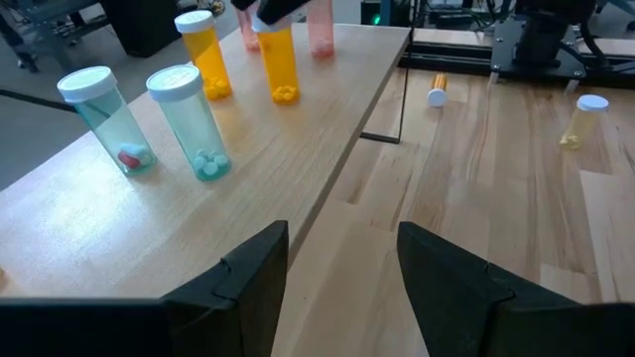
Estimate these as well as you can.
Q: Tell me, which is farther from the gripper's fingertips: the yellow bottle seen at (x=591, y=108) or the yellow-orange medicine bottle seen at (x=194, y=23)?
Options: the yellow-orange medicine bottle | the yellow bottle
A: the yellow bottle
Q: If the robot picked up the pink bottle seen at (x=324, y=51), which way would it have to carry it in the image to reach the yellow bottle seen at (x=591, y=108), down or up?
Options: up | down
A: down
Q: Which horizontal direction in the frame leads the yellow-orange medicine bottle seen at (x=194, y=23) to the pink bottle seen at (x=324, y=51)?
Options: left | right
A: right
